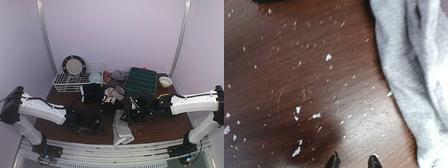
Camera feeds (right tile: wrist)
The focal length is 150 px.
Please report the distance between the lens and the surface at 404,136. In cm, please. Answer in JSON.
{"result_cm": 13.9}
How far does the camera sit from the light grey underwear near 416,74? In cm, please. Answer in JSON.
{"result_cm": 12.1}
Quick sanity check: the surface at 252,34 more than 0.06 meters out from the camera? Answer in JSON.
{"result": true}
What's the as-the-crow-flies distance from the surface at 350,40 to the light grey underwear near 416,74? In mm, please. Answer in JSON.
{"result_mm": 66}
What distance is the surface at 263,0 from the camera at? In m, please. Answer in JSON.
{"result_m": 0.110}
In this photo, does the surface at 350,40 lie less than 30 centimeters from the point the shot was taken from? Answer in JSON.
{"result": true}
